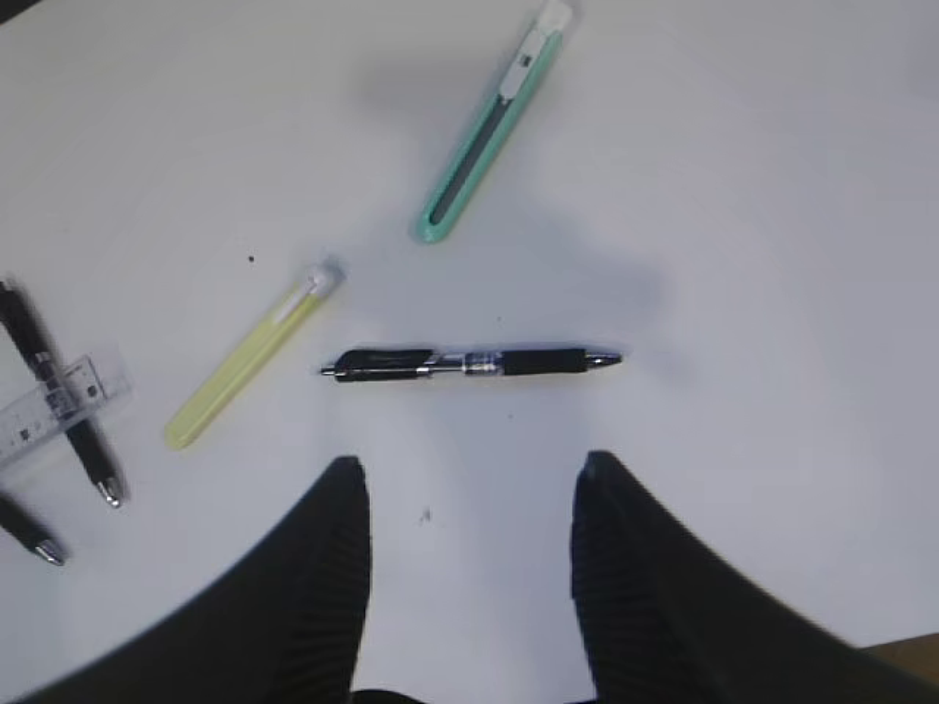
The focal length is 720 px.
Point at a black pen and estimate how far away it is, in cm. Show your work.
Position in the image: (470, 363)
Edge pixels: (326, 365), (619, 363)
Size in the image = sqrt((619 - 326)^2 + (365 - 363)^2) = 293 px
True size: about 14.5 cm
Distance = focal length * true size / size in the image = 720 * 14.5 / 293 = 35.6 cm
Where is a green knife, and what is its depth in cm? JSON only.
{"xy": [492, 123], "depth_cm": 33.9}
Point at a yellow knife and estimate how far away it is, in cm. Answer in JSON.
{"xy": [244, 363], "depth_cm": 36.5}
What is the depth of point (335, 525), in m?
0.093
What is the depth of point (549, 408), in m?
0.335
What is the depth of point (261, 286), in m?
0.375
